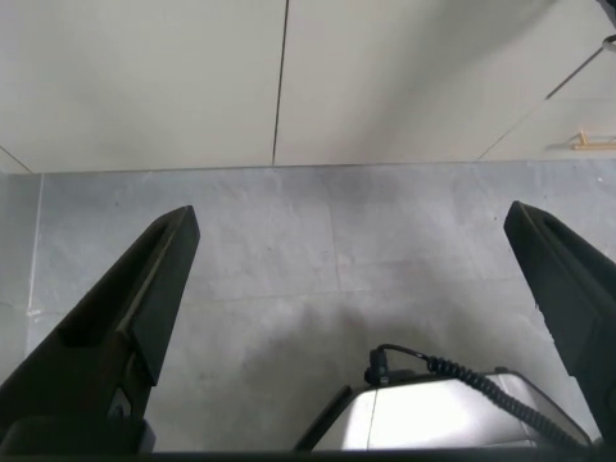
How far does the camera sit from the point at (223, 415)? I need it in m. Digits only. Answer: 0.718
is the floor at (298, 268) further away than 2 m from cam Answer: no
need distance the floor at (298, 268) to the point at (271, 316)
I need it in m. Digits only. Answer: 0.104
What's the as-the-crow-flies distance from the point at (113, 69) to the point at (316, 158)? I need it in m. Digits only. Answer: 0.368
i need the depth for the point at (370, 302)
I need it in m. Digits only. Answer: 0.810
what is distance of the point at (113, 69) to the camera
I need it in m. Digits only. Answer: 0.476
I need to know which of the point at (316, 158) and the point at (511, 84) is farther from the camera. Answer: point at (316, 158)
